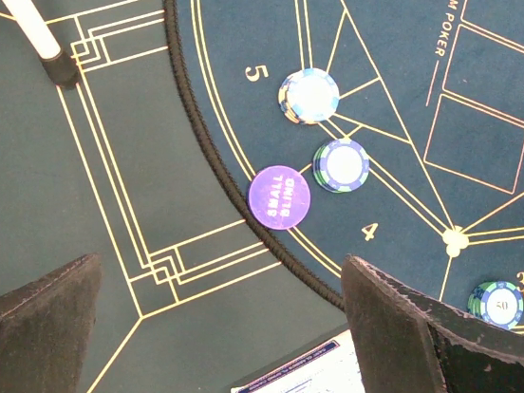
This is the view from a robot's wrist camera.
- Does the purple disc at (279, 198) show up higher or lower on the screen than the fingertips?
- In the camera image, the purple disc at (279, 198) appears higher than the fingertips.
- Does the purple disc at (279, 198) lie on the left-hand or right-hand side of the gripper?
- It's right for the purple disc at (279, 198).
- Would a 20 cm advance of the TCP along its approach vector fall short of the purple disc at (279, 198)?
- nope
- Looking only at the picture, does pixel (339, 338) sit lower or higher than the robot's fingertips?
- Pixel (339, 338) is lower in the picture.
